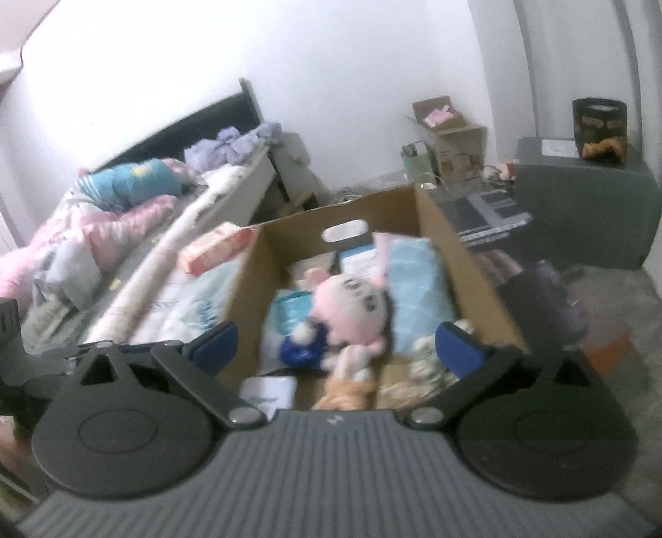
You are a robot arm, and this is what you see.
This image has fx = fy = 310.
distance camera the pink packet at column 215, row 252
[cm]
70.4
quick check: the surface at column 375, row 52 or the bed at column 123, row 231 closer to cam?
bed at column 123, row 231
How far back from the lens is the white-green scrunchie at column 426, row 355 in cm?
28.4
